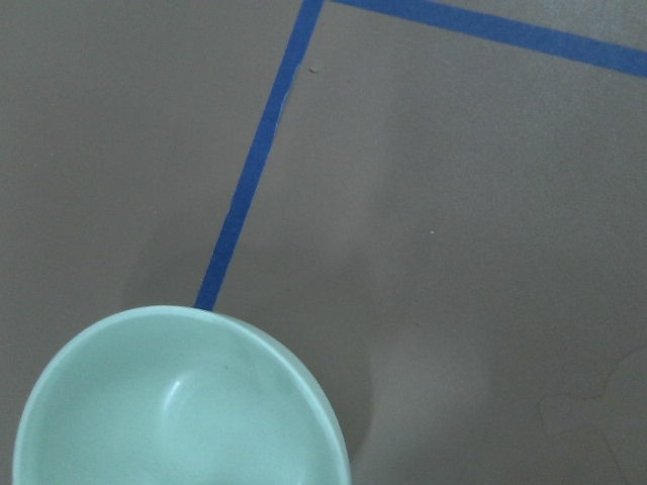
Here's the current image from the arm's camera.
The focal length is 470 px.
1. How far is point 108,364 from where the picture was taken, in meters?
About 0.192 m from the camera.
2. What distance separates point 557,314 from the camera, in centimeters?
Point 557,314 sits about 19.0 cm away.
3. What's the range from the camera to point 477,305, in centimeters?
Looks like 19.8 cm.
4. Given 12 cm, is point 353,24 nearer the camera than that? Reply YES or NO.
NO
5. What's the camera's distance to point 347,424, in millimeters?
Around 209 mm.
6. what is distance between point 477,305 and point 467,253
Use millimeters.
About 23 mm apart.
